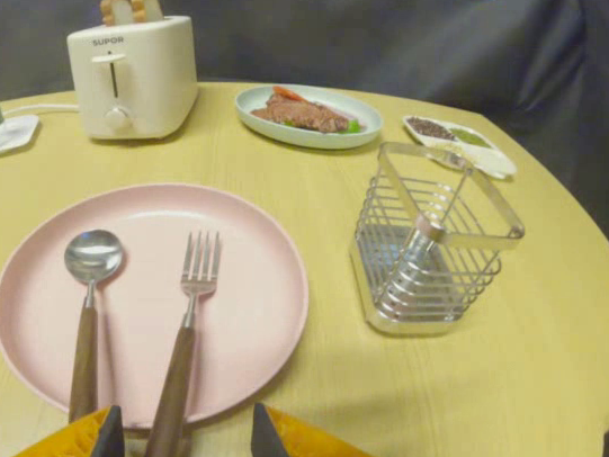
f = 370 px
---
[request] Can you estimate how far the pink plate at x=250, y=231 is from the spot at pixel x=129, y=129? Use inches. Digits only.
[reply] 9.6
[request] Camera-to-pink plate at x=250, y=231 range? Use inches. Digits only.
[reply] 11.0
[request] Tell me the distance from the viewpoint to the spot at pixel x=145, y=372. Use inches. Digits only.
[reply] 7.0
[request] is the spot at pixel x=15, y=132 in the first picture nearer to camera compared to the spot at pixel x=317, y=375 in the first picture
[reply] No
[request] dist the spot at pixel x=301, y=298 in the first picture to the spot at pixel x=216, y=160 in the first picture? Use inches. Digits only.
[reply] 9.9
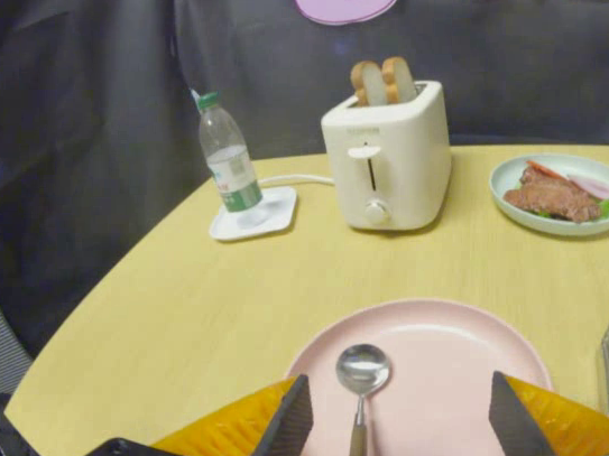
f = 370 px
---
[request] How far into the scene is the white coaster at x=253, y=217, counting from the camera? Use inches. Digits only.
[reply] 22.9
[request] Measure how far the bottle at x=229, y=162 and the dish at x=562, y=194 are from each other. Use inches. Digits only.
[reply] 17.8
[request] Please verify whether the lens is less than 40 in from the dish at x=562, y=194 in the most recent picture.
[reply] Yes
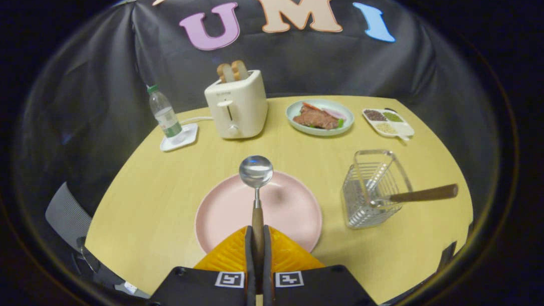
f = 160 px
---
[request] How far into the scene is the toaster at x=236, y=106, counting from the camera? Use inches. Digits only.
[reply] 14.7
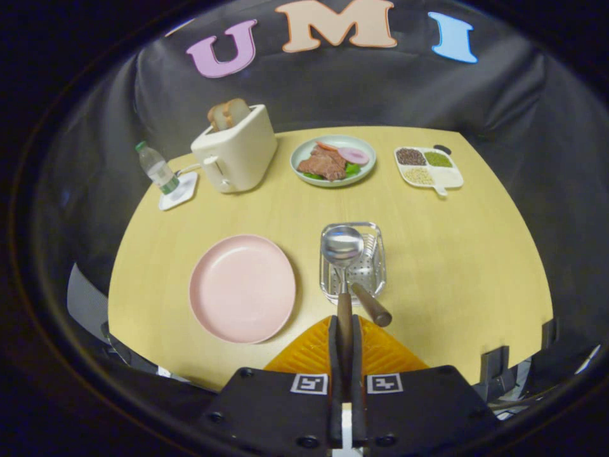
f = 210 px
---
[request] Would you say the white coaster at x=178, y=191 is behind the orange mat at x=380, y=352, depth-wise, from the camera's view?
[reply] Yes
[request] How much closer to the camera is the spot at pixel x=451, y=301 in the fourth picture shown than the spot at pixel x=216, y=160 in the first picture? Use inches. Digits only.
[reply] 6.0
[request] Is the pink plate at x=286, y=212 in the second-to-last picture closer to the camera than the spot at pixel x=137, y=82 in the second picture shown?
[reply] Yes
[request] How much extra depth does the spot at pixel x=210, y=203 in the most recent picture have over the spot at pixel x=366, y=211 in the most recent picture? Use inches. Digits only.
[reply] 4.2
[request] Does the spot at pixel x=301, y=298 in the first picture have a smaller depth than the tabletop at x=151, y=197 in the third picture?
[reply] Yes
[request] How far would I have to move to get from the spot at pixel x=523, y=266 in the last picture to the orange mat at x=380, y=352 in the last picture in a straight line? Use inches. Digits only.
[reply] 17.2
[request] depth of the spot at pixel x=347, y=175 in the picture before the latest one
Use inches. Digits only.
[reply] 9.9
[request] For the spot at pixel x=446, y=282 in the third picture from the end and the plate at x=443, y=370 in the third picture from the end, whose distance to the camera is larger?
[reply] spot at pixel x=446, y=282 in the third picture from the end
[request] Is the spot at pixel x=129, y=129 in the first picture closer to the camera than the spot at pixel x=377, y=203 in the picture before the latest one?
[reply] No
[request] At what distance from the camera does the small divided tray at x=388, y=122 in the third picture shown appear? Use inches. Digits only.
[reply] 17.0
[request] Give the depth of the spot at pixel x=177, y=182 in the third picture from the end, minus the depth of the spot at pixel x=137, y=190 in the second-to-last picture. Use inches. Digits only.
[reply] 26.6
